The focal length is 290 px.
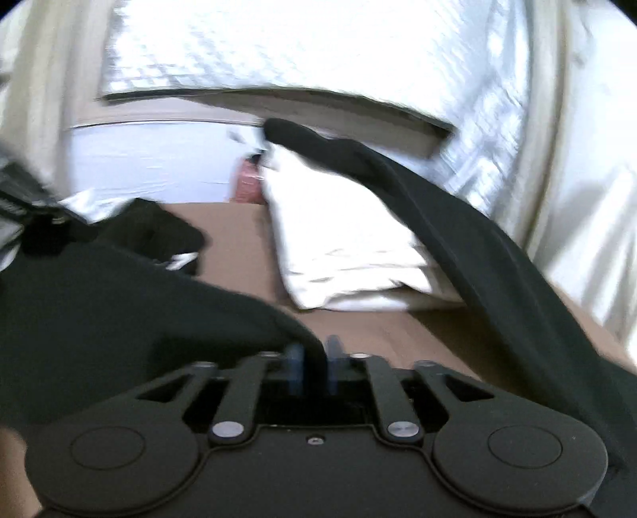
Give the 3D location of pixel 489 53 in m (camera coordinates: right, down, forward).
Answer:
(0.682, -0.878, 0.769)

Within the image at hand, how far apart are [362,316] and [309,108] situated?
2.623 ft

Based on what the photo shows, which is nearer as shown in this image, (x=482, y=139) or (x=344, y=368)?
(x=344, y=368)

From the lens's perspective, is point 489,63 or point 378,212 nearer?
point 378,212

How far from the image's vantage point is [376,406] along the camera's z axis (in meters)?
0.069

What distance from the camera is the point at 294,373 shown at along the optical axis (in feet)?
0.310

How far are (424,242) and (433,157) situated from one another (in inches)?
35.58

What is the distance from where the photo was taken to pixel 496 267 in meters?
0.327

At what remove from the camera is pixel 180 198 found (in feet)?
3.044

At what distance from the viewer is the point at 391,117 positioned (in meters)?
0.933

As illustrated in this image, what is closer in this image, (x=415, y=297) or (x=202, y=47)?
(x=415, y=297)

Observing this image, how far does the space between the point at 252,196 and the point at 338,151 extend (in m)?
0.400

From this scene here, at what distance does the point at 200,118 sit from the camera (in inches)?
31.84

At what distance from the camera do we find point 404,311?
1.238ft

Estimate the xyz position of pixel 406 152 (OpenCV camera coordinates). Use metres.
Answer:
(0.339, -0.469, 1.010)

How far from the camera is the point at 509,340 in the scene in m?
0.264

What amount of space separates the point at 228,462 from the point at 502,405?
6.6 cm
